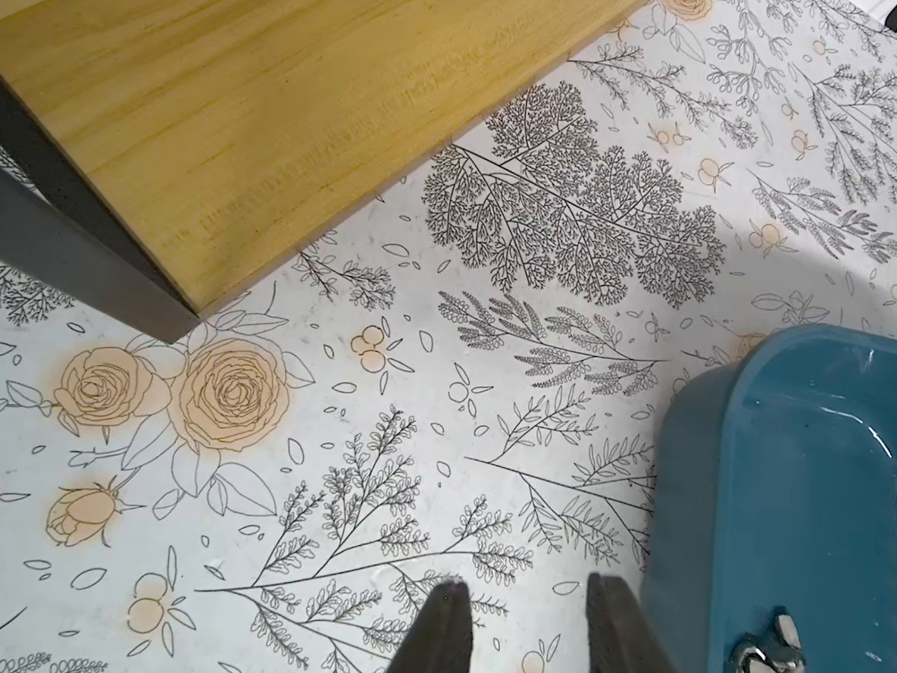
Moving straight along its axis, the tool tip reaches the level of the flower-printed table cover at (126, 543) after 2.3 inches.
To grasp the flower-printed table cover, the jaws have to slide left.
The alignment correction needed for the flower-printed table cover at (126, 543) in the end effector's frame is 5.2 inches to the left and 2.2 inches down.
